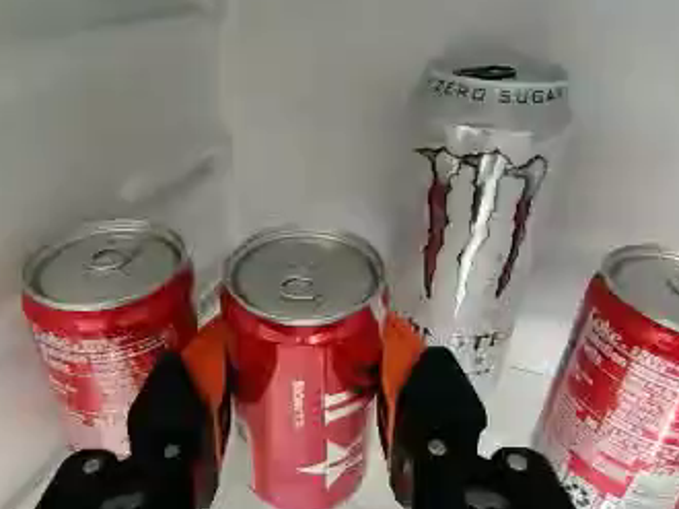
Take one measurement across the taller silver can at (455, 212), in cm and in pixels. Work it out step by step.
True span ≈ 5.8 cm
Endpoints: (399, 201), (542, 231)
Span in the image = √((542 − 399)² + (231 − 201)²) = 146 px
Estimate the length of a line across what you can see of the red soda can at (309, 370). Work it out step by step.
True span ≈ 4.4 cm
Endpoints: (231, 370), (377, 370)
Span in the image = 377 − 231 = 146 px
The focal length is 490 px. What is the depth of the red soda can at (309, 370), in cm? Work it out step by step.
Distance from the camera = focal length × true span / span in the image = 490 × 4.4 / 146 = 14.8 cm
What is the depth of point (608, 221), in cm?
23.8
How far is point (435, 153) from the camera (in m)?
0.191
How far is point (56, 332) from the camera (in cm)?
15.4
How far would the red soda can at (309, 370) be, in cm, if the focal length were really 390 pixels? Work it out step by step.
Distance from the camera = focal length × true span / span in the image = 390 × 4.4 / 146 = 11.8 cm
